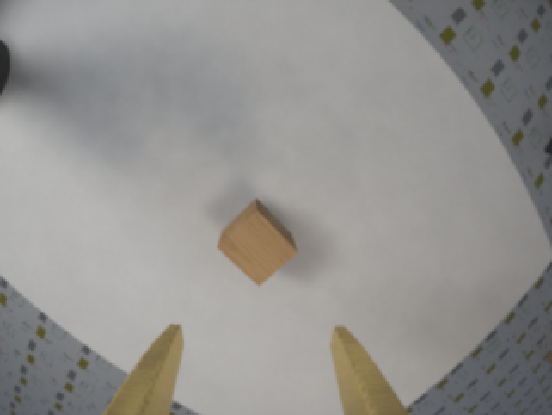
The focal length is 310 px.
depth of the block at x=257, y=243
~26.9 cm
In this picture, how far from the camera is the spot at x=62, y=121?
~27.2 cm
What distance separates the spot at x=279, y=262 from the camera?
~27.4 cm
